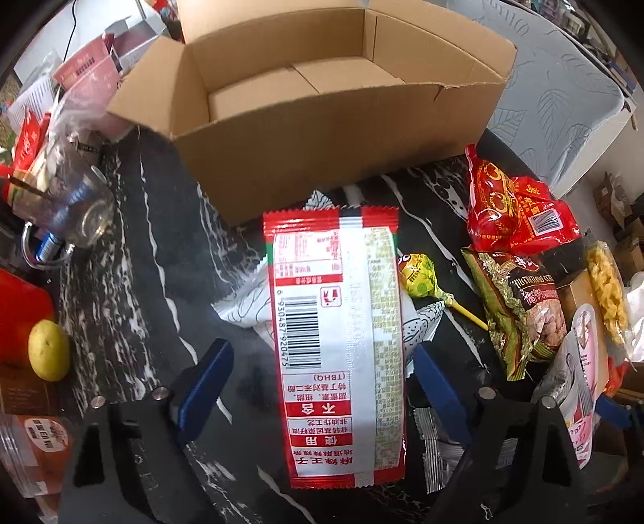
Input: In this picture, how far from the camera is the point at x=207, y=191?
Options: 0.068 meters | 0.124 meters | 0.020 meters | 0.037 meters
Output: 0.124 meters
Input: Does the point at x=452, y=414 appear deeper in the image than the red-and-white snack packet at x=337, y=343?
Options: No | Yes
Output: No
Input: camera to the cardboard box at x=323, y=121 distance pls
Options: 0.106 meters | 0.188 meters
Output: 0.106 meters
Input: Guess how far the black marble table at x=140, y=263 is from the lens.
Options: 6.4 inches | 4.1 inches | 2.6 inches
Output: 6.4 inches
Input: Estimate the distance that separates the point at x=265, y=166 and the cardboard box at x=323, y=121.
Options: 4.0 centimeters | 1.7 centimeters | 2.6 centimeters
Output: 4.0 centimeters
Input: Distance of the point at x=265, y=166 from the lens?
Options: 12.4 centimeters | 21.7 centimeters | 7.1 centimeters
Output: 12.4 centimeters
